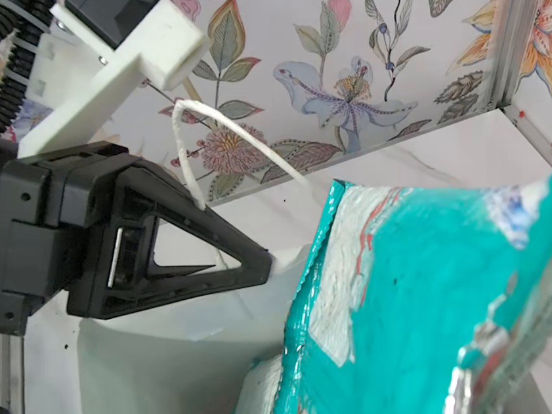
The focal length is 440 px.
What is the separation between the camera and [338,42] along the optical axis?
23.68 inches

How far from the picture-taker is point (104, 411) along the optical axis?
0.245 metres

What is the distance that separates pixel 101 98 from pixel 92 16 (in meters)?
0.030

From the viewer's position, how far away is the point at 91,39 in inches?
8.46

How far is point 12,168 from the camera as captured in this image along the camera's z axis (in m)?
0.196

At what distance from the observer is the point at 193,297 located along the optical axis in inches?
9.73

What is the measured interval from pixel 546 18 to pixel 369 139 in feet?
1.035

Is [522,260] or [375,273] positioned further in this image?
[375,273]

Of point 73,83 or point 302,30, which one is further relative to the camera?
point 302,30

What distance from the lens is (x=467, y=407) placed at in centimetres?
6.1

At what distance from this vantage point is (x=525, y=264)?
0.059 m

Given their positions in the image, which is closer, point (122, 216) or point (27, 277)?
point (27, 277)

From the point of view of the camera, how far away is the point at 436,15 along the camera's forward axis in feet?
1.986

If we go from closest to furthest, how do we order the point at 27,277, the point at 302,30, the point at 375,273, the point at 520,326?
1. the point at 520,326
2. the point at 375,273
3. the point at 27,277
4. the point at 302,30

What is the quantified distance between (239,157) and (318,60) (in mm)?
174

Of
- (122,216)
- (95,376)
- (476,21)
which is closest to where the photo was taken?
(122,216)

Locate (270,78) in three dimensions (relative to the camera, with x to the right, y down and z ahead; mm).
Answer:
(1, -156, 616)

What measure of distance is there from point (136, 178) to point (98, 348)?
87mm

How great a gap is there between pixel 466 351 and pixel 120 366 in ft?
0.785

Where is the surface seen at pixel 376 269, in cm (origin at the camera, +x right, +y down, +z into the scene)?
(2.4, 1.4, 10.3)

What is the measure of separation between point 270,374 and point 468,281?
260 mm

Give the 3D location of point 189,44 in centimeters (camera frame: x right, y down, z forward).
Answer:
(-3.3, -6.4, 21.3)

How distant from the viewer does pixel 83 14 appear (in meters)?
0.215
